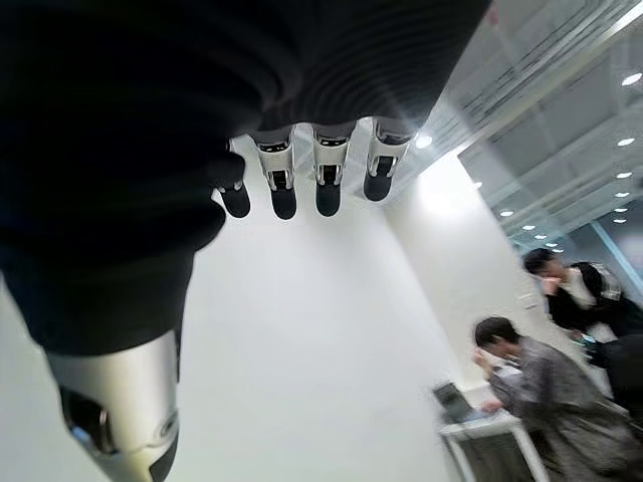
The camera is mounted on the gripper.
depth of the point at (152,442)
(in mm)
73
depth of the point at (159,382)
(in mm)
72
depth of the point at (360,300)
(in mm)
1795
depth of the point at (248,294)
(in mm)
1323
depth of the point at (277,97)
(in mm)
68
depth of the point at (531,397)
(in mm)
1426
